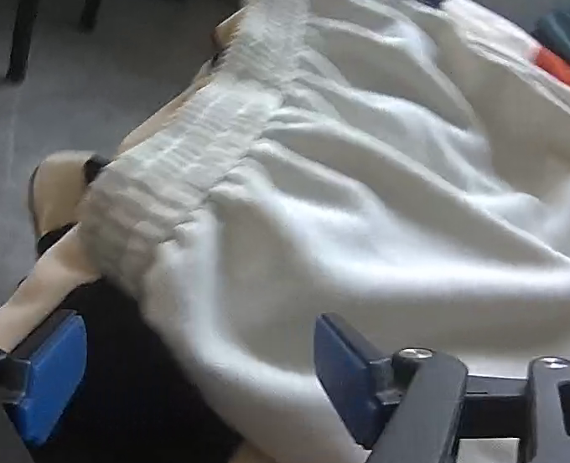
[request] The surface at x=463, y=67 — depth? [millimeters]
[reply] 486 millimeters.
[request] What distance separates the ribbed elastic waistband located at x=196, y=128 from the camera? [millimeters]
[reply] 317 millimeters.
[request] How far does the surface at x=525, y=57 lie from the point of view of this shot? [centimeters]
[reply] 66.2 centimeters.
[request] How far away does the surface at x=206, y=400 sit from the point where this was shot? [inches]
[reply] 9.7 inches.
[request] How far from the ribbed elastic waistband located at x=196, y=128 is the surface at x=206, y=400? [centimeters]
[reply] 14.2 centimeters.
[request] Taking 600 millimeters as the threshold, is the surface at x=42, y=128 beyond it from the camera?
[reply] Yes.
